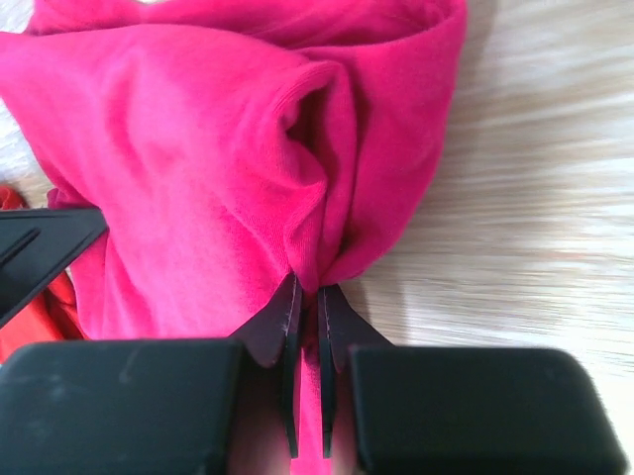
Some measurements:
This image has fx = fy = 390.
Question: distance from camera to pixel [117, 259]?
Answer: 23.6 centimeters

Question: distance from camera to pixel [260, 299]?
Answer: 16.8 centimeters

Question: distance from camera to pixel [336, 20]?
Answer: 12.3 centimeters

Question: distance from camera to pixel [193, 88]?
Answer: 13.9 centimeters

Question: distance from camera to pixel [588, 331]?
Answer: 11.6 centimeters

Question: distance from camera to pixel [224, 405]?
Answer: 3.8 centimeters

